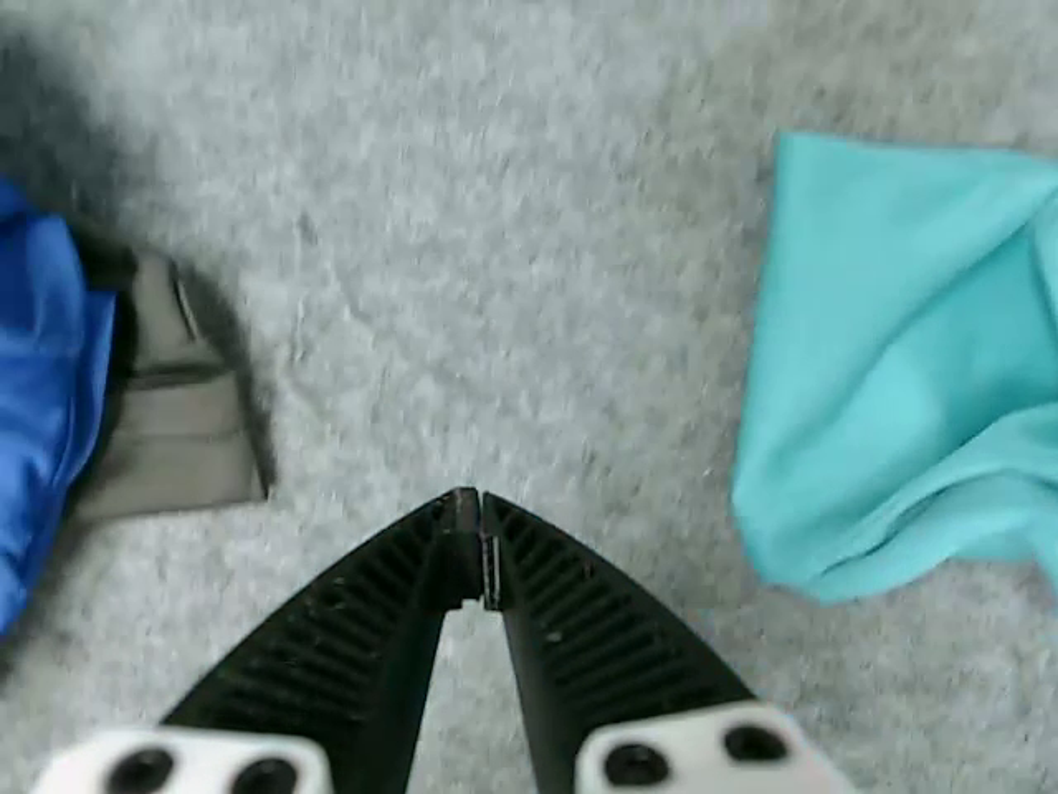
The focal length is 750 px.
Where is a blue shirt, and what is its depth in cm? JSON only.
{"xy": [33, 414], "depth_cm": 19.4}
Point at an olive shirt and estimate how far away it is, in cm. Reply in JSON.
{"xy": [167, 439], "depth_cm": 22.3}
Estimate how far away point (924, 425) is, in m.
0.23
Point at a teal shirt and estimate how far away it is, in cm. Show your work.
Position in the image: (911, 382)
Opposite edges: (895, 146), (895, 586)
Span in pixels = 586 - 146 = 440 px
Physical span ≈ 13.1 cm
Distance from the camera = focal length * physical span / span in pixels = 750 * 13.1 / 440 = 22.3 cm
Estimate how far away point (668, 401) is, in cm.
23.8
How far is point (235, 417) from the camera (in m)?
0.22
